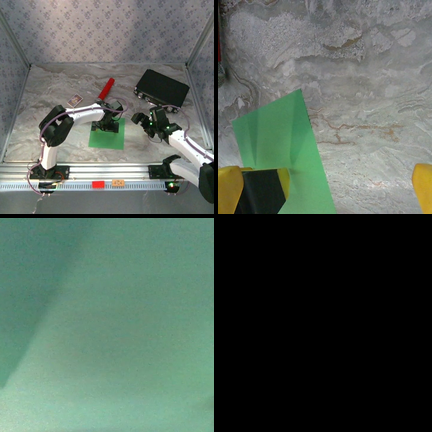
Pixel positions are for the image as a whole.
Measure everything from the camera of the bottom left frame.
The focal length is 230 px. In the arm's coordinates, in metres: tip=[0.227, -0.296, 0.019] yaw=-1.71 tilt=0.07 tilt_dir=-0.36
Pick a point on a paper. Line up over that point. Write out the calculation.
Paper: pixel (102, 301)
Going straight down, the gripper lands at: (102, 403)
Offset right in the image: about 0.001 m
Offset up in the image: about 0.046 m
Image right, in the arm's axes = (cos(yaw), sin(yaw)) = (cos(-1.71), sin(-1.71)) = (-0.139, -0.990)
Image up, in the arm's axes = (-sin(yaw), cos(yaw)) = (0.990, -0.139)
Move = offset right * image right + offset up * image up = 0.001 * (-0.139, -0.990) + 0.046 * (0.990, -0.139) = (0.045, -0.007) m
Goal = tip + move = (0.227, -0.296) + (0.045, -0.007) = (0.272, -0.303) m
Distance to move = sqrt(0.045^2 + (-0.007)^2) = 0.046 m
Lined up before moving (within 0.02 m)? 0.046 >= 0.02, so no
